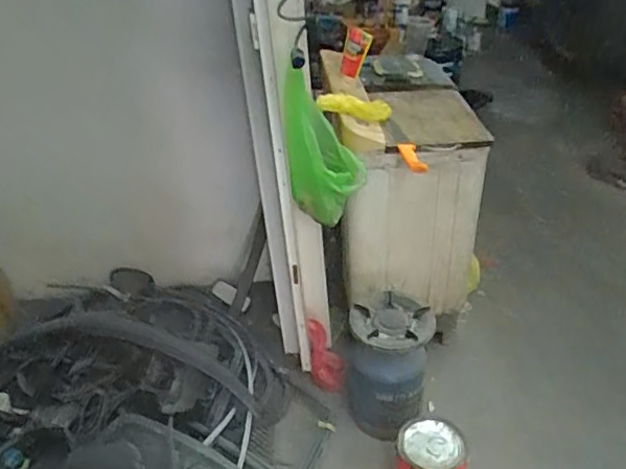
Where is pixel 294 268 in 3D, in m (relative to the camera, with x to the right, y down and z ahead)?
(-0.050, 0.091, 1.597)

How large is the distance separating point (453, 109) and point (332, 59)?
41.0 centimetres

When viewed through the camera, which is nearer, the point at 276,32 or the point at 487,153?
the point at 276,32

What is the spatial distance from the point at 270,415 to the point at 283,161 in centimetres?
69.8

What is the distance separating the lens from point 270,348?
1.881 meters

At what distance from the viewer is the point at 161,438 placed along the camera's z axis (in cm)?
147.3

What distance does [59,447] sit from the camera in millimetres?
1571

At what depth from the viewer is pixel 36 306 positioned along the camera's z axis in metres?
2.010

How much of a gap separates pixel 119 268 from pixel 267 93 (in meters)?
1.178

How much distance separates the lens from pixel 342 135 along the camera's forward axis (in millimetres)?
1429

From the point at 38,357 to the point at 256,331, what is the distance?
675 millimetres

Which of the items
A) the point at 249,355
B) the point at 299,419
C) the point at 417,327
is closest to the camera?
the point at 417,327

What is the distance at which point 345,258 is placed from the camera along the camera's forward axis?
1.829 m

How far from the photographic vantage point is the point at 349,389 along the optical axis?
170.4 cm

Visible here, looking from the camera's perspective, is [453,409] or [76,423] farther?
[453,409]

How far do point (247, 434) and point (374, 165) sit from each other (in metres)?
0.788

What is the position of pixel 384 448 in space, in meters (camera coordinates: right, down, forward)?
(0.189, 0.568, 1.596)

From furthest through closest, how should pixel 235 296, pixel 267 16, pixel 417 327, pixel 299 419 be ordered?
pixel 235 296 → pixel 299 419 → pixel 417 327 → pixel 267 16

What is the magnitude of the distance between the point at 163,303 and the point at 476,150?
1.132 metres

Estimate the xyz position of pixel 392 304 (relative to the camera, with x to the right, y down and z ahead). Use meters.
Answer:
(0.207, 0.183, 1.574)

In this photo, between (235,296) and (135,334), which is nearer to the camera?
(135,334)

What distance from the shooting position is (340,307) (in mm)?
1987

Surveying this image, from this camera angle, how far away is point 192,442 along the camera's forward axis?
1.482m
